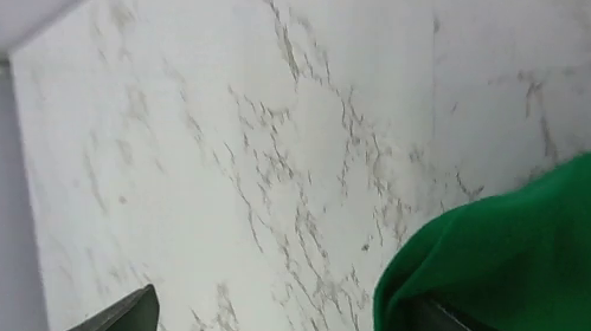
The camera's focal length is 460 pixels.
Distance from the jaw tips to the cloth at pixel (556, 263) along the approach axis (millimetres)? 6
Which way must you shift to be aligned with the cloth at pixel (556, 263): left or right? right
